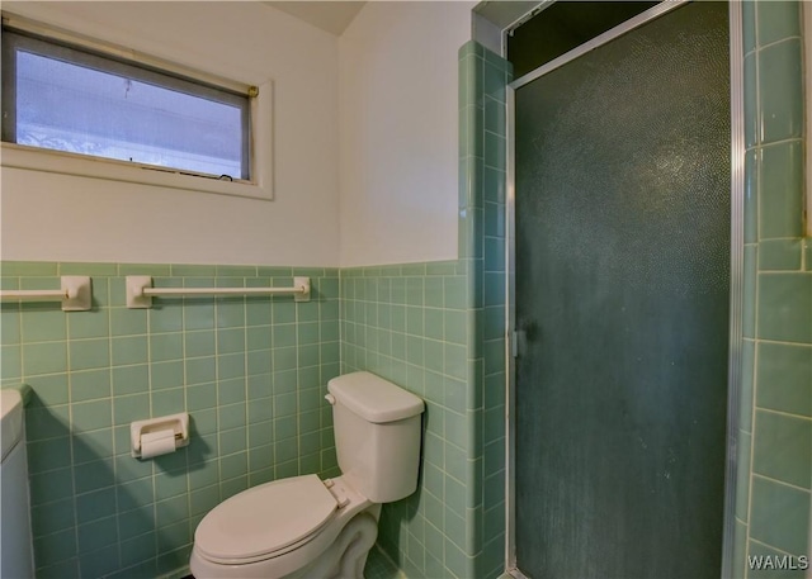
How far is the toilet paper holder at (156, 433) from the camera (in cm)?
122.9
